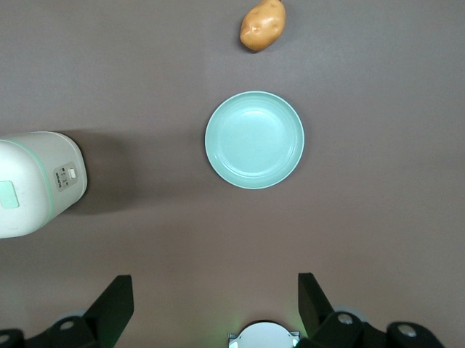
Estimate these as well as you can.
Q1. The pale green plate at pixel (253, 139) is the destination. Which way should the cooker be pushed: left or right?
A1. right

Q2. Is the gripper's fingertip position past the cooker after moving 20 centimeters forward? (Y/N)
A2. N

